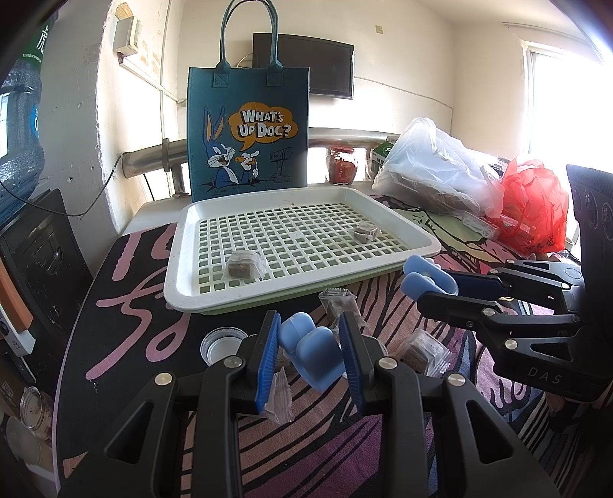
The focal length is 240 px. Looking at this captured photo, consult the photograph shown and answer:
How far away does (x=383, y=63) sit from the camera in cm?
142.5

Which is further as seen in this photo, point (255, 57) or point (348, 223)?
point (255, 57)

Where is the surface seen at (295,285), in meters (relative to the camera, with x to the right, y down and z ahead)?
(-0.011, 0.024, 0.194)

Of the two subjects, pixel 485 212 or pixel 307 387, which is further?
pixel 485 212

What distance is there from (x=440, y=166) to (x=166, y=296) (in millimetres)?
559

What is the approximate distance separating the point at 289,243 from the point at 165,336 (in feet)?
0.618

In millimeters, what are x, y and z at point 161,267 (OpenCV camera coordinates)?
(-190, 14, 262)

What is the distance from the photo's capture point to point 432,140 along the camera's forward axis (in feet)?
1.293

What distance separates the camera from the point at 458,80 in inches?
65.38

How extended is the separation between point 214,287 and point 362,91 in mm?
1954

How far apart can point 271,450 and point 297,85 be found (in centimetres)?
56.1

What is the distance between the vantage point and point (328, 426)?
126mm

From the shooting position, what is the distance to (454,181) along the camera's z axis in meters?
0.445

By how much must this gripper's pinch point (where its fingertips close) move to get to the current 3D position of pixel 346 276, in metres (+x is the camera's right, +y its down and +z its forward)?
(0.036, -0.017, 0.083)

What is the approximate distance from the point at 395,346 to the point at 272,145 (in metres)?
0.441

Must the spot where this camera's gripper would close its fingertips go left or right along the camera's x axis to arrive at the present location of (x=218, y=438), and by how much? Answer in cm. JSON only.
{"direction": "left", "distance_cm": 2.3}

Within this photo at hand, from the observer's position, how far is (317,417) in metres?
0.132

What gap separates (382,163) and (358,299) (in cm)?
48.0

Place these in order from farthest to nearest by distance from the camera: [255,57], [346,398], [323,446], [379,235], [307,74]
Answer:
1. [255,57]
2. [307,74]
3. [379,235]
4. [346,398]
5. [323,446]

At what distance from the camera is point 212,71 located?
327mm

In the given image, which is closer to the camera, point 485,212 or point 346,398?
point 346,398

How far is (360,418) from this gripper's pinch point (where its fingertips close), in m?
0.084

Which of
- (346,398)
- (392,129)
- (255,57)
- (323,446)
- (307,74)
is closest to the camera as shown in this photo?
(323,446)

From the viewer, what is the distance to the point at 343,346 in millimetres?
101

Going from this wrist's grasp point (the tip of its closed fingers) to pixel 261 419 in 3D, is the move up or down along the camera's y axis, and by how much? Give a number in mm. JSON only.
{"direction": "down", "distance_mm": 74}

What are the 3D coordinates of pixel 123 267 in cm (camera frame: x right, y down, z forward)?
(-25.7, 1.6, 25.4)

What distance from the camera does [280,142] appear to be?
0.458 m
